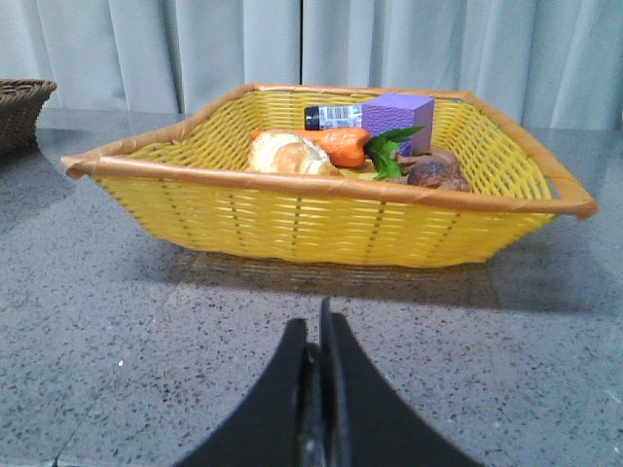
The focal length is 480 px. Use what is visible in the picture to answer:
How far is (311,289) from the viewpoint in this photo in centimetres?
30.5

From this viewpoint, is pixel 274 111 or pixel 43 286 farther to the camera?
pixel 274 111

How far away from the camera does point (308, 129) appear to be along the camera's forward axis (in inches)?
22.00

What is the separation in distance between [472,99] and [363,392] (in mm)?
531

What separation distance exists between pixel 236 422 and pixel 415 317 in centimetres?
22.2

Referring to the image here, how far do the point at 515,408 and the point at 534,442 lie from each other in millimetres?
19

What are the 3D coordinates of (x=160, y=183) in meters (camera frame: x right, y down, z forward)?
(-0.082, -0.021, 0.265)

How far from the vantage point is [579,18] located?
2.169 feet

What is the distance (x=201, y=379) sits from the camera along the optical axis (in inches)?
9.14

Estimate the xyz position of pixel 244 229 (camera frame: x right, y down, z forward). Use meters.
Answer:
(-0.037, 0.004, 0.281)

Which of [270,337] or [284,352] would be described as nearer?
[284,352]

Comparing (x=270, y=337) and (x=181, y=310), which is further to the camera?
(x=181, y=310)

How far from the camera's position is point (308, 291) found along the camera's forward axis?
0.994ft

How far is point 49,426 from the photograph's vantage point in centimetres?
20.6

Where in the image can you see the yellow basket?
(311, 219)

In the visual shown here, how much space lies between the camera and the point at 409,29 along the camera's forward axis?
679 mm

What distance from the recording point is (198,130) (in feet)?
1.497

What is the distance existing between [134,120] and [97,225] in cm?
38.7
